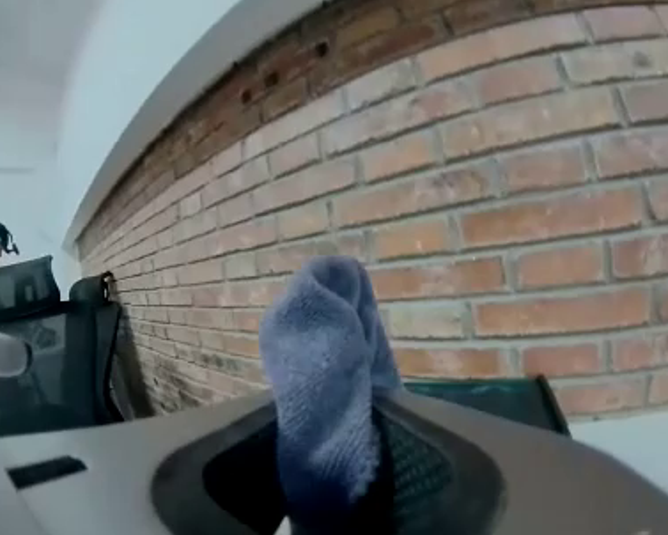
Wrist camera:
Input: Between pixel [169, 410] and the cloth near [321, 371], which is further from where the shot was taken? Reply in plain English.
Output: Pixel [169, 410], it's more distant.
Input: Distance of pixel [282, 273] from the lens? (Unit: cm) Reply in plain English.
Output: Approximately 49.6 cm.
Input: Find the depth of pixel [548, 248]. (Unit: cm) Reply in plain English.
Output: The camera is 27.1 cm from pixel [548, 248].
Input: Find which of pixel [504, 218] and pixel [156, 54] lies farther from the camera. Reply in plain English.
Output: Pixel [156, 54] is deeper.
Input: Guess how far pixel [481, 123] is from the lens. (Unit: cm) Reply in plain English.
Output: Approximately 29.0 cm.
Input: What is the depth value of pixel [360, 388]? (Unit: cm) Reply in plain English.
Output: It's roughly 8.9 cm from the lens.
